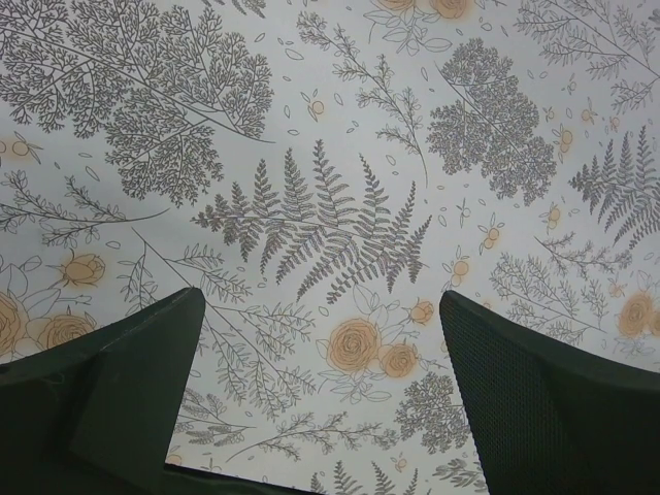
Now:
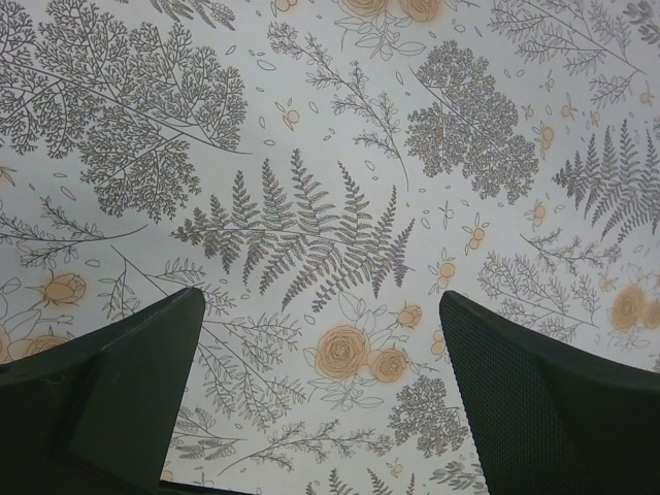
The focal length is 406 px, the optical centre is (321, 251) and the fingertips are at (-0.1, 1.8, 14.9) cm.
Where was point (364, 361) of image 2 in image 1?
[375, 355]
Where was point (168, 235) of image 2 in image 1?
[189, 220]
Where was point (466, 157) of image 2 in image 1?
[486, 156]
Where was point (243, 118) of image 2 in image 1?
[269, 106]
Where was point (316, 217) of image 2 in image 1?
[335, 209]
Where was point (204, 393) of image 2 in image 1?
[216, 379]
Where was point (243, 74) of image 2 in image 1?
[271, 62]
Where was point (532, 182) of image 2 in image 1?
[549, 184]
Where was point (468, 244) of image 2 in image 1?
[483, 244]
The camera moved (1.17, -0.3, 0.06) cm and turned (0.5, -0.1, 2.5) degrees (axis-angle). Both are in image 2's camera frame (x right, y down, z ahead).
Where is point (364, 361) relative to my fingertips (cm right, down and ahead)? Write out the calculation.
Same point in image 1: (375, 355)
Lens distortion: small
With the camera's turn undone = (375, 355) rotated by (-0.5, 0.1, -2.5) degrees = (380, 356)
Parallax in x = 380 − 364 = 16 px
Pixels from centre = 380 − 321 = 59 px
Depth = (focal length × move right − pixels from centre × move ahead) / parallax = (406 × 1.17 − 59 × 0.06) / 16 = (475.02 − 3.54) / 16 = 471.48 / 16 = 29.5 cm
Right of the camera = (x − centre x) × depth / focal length = (364 − 321) × 29.5 / 406 = 3.1 cm
Down from the camera = (y − centre y) × depth / focal length = (361 − 251) × 29.5 / 406 = 8.0 cm
Offset = (right, down, depth) − fingertips = (3.1, 8.0, 29.5) − (-0.1, 1.8, 14.9) = (3.2, 6.2, 14.6) cm
Would the fingertips close on that exact spot? no
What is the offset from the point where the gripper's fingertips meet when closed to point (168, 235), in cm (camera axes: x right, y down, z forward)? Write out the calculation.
Same point in image 1: (189, 220)
Lens distortion: small
With the camera's turn undone = (189, 220) rotated by (-0.5, 0.1, -2.5) degrees = (189, 229)
Parallax in x = 189 − 168 = 21 px
Pixels from centre = 189 − 321 = -132 px
Depth = (focal length × move right − pixels from centre × move ahead) / parallax = (406 × 1.17 − (-132) × 0.06) / 21 = (475.02 − (-7.92)) / 21 = 482.94 / 21 = 23.0 cm
Right of the camera = (x − centre x) × depth / focal length = (168 − 321) × 23.0 / 406 = -8.7 cm
Down from the camera = (y − centre y) × depth / focal length = (235 − 251) × 23.0 / 406 = -0.9 cm
Offset = (right, down, depth) − fingertips = (-8.7, -0.9, 23.0) − (-0.1, 1.8, 14.9) = (-8.6, -2.7, 8.1) cm
Would the fingertips close on that exact spot? no
